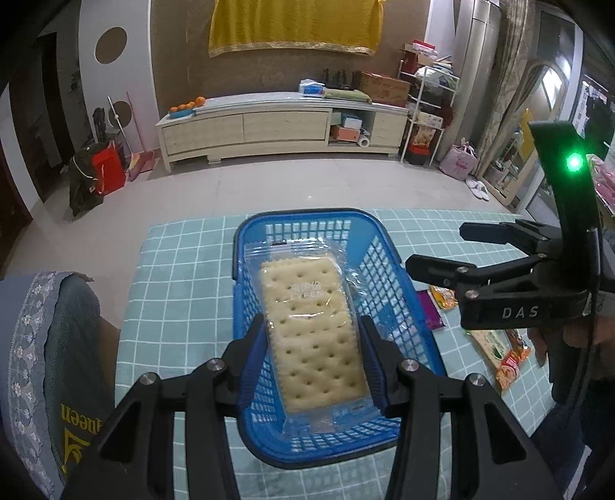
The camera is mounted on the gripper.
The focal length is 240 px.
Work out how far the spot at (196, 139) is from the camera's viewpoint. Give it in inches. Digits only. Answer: 48.5
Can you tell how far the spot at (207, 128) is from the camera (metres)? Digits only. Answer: 1.196
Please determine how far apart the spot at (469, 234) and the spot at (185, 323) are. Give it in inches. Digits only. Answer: 15.0
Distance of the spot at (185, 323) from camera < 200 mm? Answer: no
